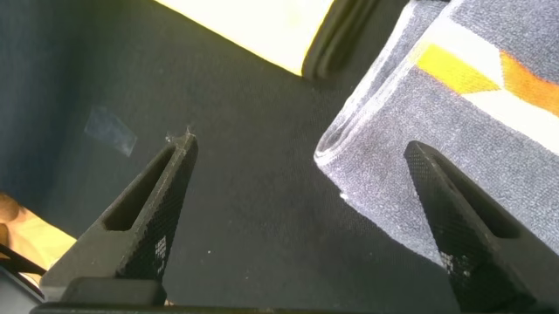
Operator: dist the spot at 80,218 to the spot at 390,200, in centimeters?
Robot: 33.3
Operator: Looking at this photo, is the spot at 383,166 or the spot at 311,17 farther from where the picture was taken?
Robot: spot at 311,17
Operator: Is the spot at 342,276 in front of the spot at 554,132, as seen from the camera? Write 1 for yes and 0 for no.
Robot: 0
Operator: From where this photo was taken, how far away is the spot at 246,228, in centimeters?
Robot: 26.8
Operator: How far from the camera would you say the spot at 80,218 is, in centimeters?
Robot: 32.3
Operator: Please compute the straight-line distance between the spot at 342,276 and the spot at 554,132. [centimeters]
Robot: 18.1
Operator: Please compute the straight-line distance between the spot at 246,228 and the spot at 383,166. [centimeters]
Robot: 14.2
